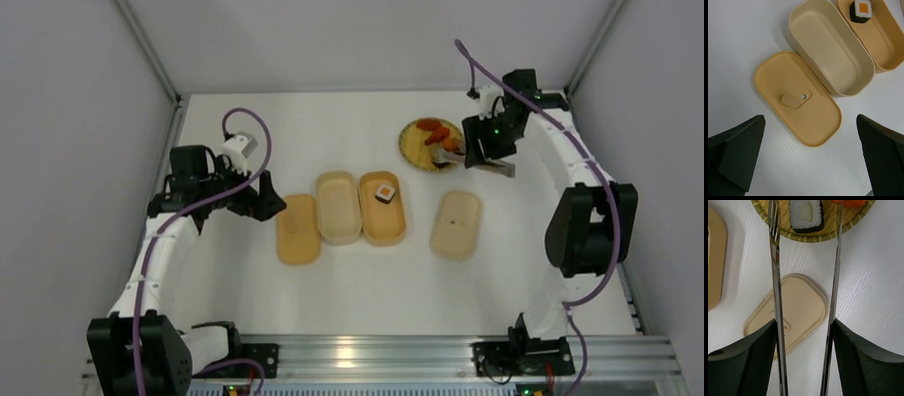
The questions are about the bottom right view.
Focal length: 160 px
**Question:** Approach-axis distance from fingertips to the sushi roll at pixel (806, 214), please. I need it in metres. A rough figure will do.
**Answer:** 0.13

